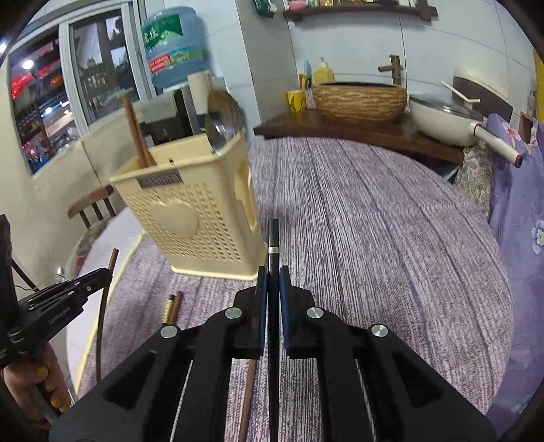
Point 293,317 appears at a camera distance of 0.073 meters.
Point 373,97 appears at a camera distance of 0.516 meters.
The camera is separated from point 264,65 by 0.737 meters.
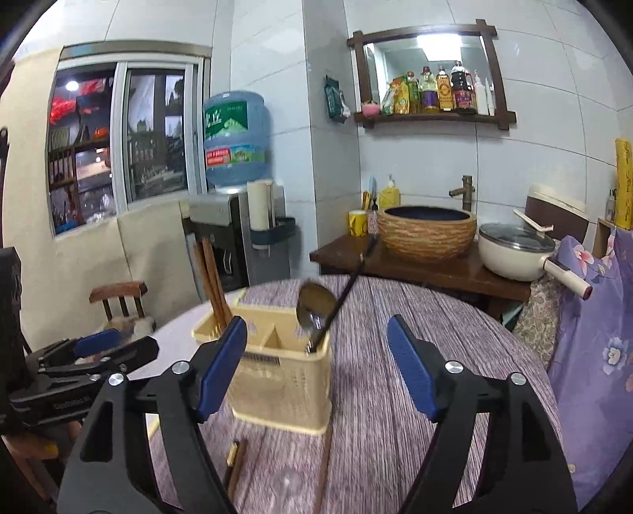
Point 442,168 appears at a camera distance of 0.937 meters.
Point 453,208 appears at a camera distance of 0.891 meters.
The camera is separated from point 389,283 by 0.633 meters.
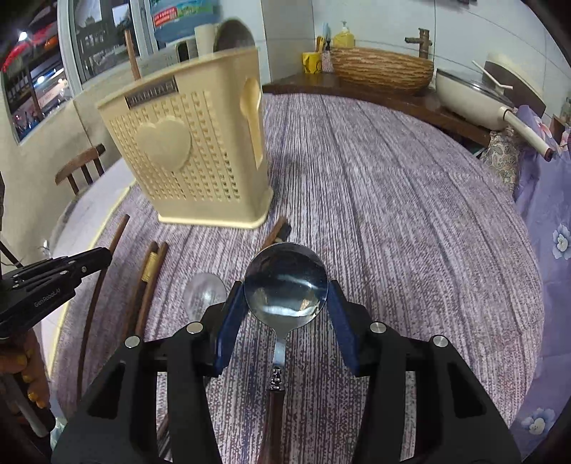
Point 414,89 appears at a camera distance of 0.504 meters.
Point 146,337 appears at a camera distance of 0.139 meters.
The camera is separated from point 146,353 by 0.063 meters.
